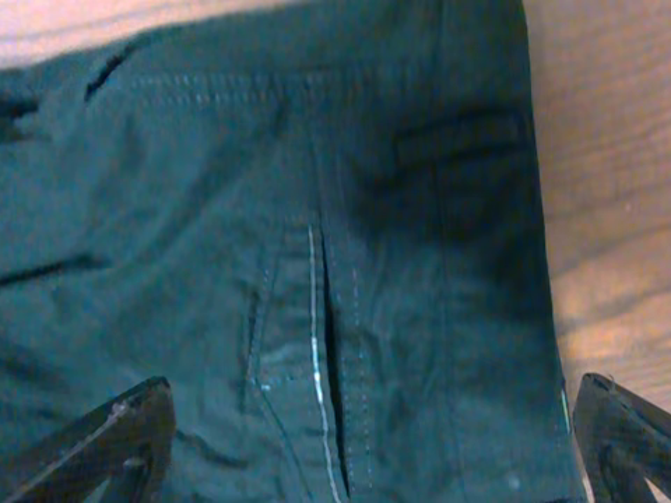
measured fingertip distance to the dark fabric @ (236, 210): 0.119 metres
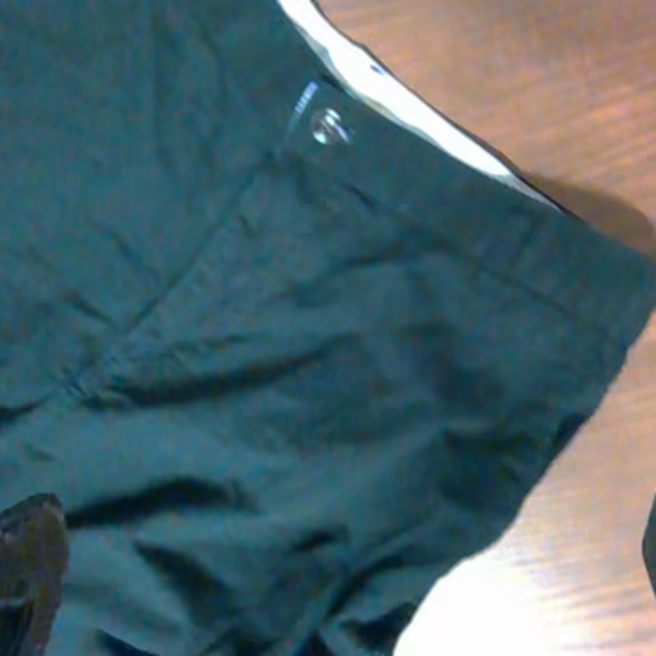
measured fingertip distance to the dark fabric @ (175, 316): 0.257 metres
